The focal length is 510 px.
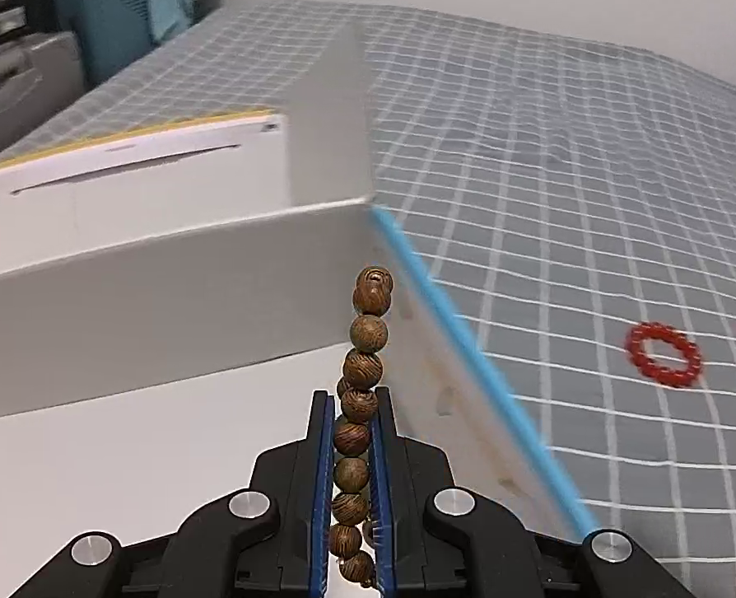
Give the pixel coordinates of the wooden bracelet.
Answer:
(362, 406)

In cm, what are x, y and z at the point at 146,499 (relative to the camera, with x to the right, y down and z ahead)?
(-13.1, 12.1, 26.6)

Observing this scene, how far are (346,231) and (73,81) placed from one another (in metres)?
0.86

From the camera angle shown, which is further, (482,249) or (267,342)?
(482,249)

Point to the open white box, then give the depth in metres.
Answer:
[88, 488], 0.264 metres

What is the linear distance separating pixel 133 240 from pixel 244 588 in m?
0.23

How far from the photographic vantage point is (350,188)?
1.101ft

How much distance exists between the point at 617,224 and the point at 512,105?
1.218ft

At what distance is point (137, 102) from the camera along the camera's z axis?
0.76 m

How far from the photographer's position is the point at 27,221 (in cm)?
41.2

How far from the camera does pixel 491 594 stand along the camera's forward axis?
5.7 centimetres

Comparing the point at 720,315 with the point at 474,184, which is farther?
the point at 474,184

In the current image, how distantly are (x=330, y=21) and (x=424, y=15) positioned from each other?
22.6 cm

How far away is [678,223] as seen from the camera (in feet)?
1.85

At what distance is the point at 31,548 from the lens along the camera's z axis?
22.8cm

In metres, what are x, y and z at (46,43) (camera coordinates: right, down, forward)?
(-0.605, -0.483, 0.726)

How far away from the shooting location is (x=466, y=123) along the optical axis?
735 mm

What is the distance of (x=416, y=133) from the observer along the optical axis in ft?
2.29

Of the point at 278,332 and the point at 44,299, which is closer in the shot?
the point at 44,299
